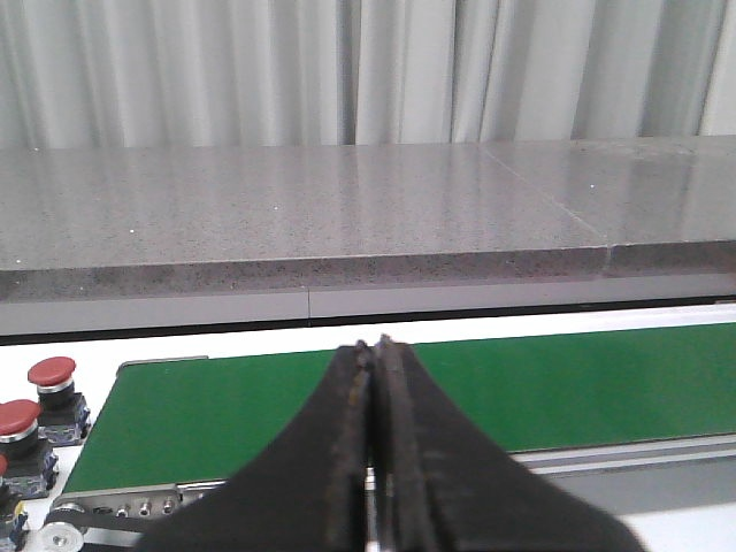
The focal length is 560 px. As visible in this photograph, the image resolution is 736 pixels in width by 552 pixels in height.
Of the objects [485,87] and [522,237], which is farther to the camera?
[485,87]

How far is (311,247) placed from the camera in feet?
2.26

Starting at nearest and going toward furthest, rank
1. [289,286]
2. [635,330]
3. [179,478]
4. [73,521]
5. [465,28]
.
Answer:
[73,521] < [179,478] < [635,330] < [289,286] < [465,28]

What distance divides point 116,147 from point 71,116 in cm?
10.4

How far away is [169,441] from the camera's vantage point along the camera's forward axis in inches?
16.44

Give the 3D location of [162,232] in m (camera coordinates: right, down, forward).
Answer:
(-0.269, -0.023, 0.738)

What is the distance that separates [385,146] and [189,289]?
27.29 inches

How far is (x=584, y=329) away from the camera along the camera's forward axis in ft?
2.26

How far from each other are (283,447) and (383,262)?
597 millimetres

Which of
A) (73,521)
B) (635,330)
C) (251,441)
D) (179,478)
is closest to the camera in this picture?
(73,521)

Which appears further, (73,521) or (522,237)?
(522,237)

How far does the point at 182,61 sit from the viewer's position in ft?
3.87

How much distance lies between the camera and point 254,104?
1.23 metres

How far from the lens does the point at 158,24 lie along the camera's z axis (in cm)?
116.9

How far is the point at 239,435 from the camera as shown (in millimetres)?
423

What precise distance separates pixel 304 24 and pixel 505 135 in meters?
0.52

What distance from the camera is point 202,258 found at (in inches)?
26.07

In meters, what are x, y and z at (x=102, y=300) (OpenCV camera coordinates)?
(-0.310, 0.059, 0.662)

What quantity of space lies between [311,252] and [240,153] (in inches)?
23.16

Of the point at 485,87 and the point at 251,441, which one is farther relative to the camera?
the point at 485,87

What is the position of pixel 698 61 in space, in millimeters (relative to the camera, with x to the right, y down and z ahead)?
(744, -426, 1282)

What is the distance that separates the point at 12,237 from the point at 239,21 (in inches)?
26.12

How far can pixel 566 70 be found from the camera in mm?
1272
